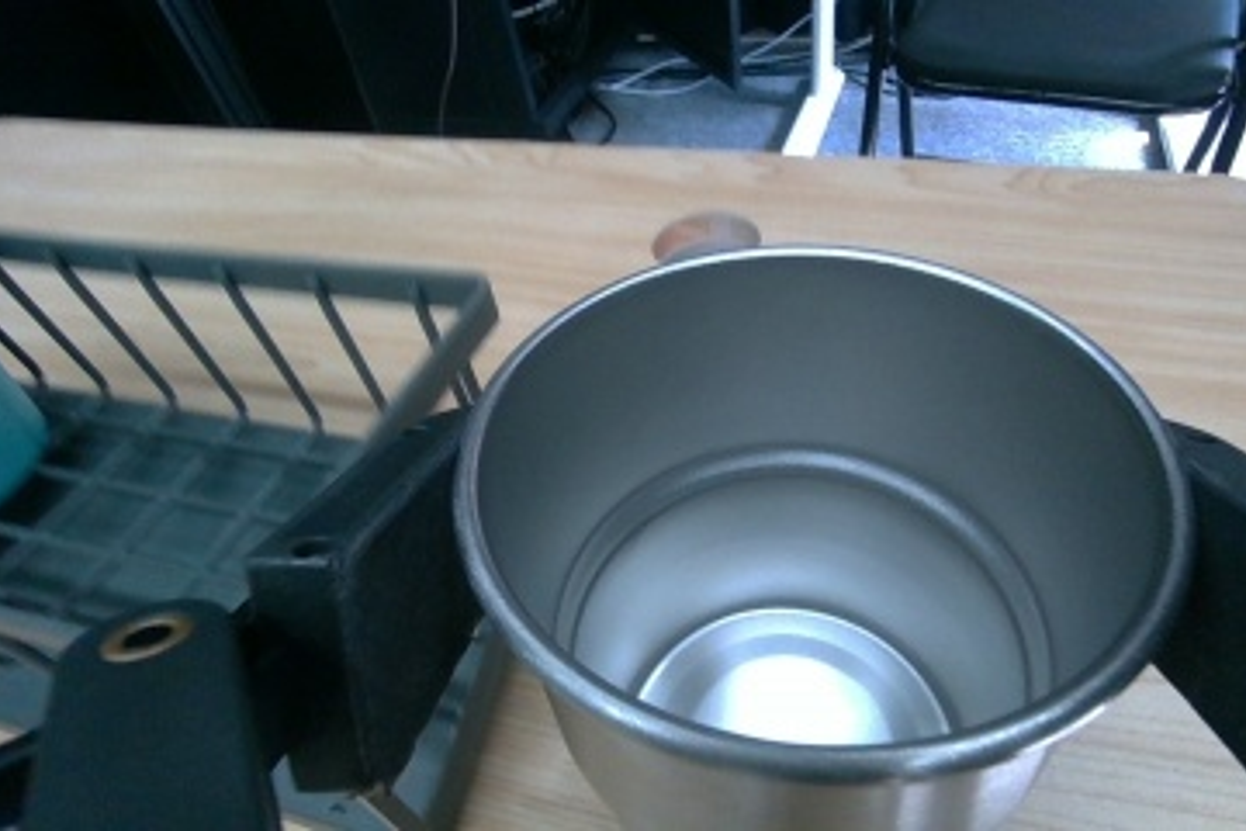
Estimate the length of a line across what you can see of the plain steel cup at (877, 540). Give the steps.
True span ~ 6.9 cm
Opposite edges: (462, 540), (1188, 540)
Apparent span = 1188 - 462 = 726 px
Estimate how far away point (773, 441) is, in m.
0.126
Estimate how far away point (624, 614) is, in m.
0.123
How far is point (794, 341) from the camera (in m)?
0.115
